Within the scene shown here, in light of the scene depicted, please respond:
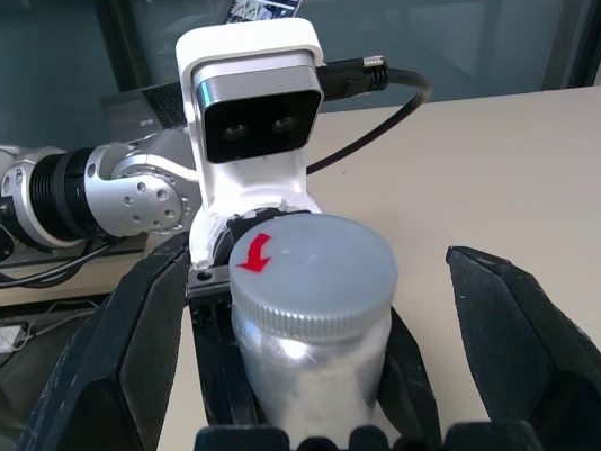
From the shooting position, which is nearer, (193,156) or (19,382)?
(193,156)

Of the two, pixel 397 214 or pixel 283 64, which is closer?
pixel 283 64

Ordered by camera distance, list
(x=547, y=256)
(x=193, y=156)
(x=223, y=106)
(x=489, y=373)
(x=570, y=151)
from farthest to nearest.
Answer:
(x=570, y=151)
(x=547, y=256)
(x=193, y=156)
(x=223, y=106)
(x=489, y=373)

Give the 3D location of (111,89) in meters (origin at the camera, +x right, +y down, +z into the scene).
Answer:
(-0.441, -0.317, 1.023)

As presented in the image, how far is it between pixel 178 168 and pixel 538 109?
2.215 feet

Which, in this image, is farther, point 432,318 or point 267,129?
point 432,318

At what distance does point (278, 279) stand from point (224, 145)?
6.9cm

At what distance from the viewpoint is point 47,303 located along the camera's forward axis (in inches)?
51.41

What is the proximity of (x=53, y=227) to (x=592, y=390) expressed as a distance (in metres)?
0.30

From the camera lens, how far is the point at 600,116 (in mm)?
698

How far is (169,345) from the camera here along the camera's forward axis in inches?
4.03

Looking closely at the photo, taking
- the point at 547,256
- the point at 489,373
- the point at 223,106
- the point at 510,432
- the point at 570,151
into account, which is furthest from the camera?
the point at 570,151

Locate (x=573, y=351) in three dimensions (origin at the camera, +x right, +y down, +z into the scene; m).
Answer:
(0.049, 0.023, 0.081)

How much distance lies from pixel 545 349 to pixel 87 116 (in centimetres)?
116.1

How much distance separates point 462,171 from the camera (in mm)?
574

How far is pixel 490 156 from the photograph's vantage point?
0.60 m

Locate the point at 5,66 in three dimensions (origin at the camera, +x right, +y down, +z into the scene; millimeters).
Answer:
(-666, -358, 975)

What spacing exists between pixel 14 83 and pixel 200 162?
1.06m

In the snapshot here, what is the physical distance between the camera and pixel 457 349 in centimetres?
33.8

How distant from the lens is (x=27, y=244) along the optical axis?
0.958 ft

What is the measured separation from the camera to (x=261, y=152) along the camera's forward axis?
190 millimetres

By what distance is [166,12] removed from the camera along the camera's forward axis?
38.06 inches

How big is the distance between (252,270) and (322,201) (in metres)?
0.40
